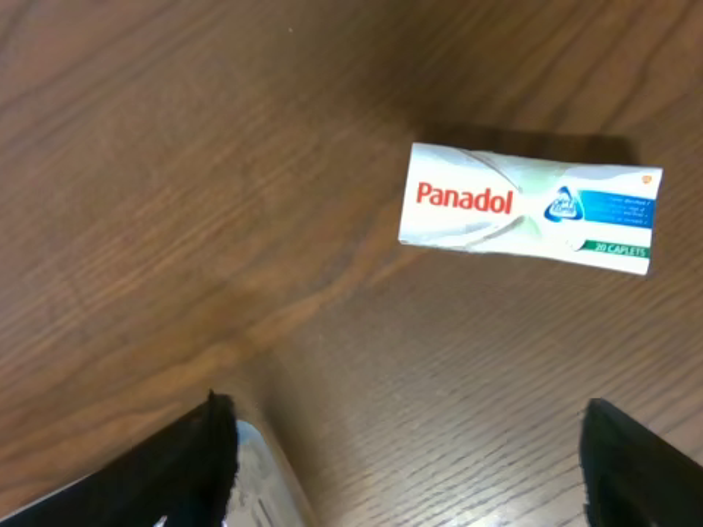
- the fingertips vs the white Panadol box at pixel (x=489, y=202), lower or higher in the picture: Lower.
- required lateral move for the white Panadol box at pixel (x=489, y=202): Right.
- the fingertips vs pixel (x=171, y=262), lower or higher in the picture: Lower.
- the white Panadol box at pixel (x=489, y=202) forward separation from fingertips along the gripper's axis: 0.151 m.
